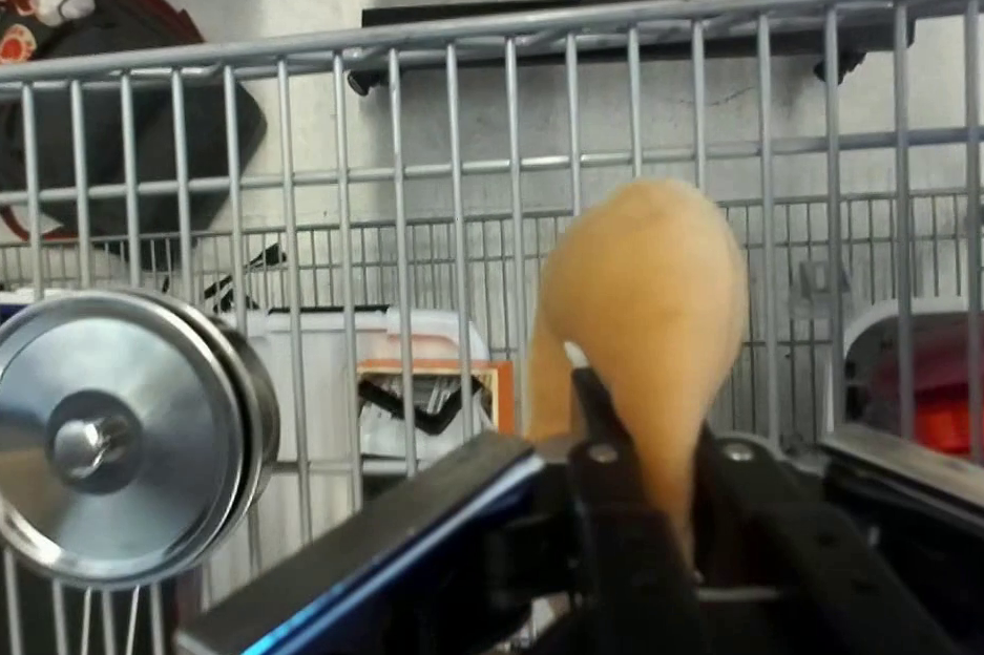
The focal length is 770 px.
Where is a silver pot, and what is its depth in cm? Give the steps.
Location: (117, 403)
Edge pixels: (109, 588), (130, 290)
Apparent span = √((130 − 109)² + (588 − 290)²) = 299 px
True span ≈ 9.7 cm
Depth = focal length × true span / apparent span = 770 × 9.7 / 299 = 25.0 cm
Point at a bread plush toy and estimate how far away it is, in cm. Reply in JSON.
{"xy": [645, 280], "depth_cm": 14.5}
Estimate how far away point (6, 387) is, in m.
0.251
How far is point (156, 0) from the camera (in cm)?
96.3
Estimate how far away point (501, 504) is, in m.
0.114
